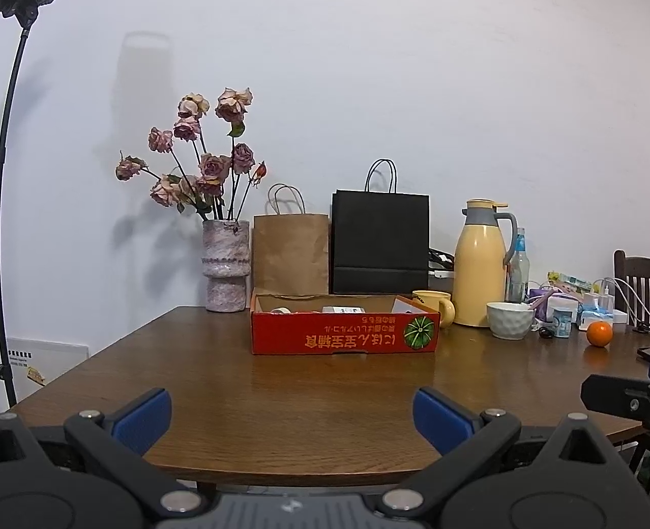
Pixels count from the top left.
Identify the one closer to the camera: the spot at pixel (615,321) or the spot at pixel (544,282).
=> It's the spot at pixel (615,321).
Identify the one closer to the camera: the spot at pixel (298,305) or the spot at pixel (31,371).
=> It's the spot at pixel (298,305).
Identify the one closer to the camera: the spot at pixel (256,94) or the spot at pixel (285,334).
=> It's the spot at pixel (285,334).
